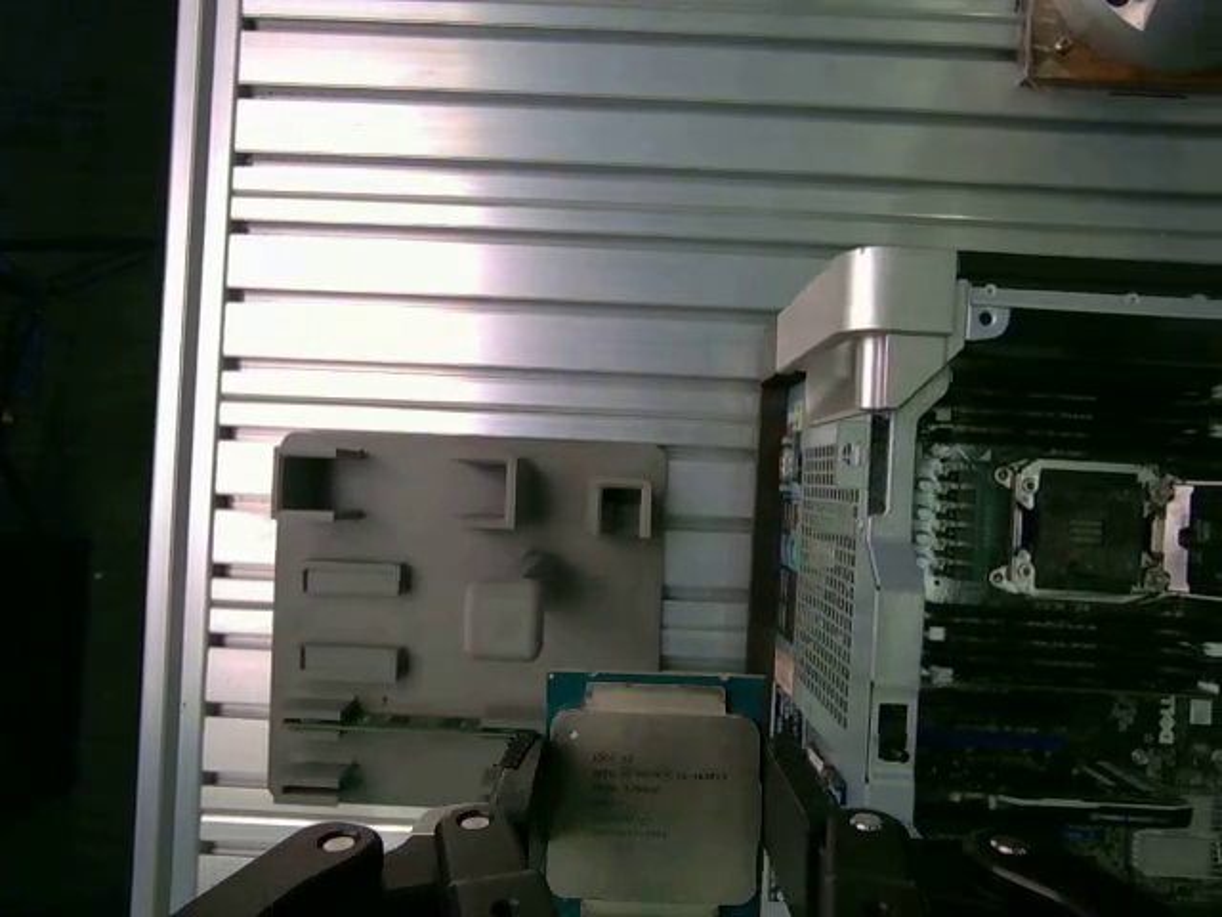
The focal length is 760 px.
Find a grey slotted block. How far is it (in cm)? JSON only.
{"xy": [468, 614], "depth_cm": 28.5}
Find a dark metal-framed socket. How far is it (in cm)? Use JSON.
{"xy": [1091, 528], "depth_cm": 40.6}
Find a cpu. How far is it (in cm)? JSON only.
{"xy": [650, 799], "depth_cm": 15.1}
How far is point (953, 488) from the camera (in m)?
0.41
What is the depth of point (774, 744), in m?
0.15
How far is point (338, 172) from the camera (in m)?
0.43
